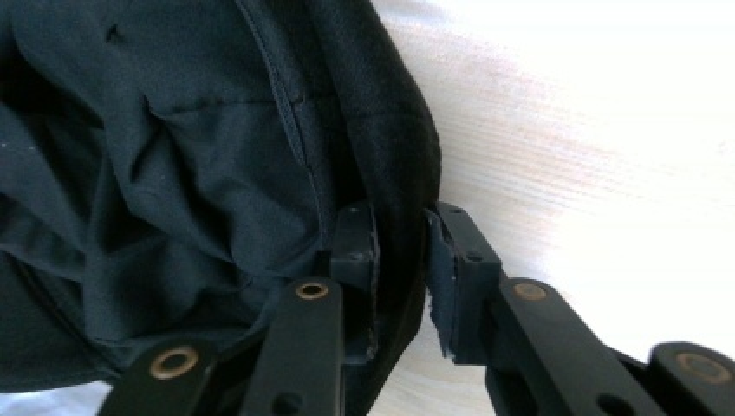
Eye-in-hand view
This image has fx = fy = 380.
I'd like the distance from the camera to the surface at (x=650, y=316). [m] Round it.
0.14 m
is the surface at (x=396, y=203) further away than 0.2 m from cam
No
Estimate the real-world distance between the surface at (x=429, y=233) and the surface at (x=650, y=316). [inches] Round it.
4 in
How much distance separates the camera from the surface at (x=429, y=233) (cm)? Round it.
10 cm
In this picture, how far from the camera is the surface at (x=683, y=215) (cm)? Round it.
13 cm
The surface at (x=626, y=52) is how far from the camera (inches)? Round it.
5 in
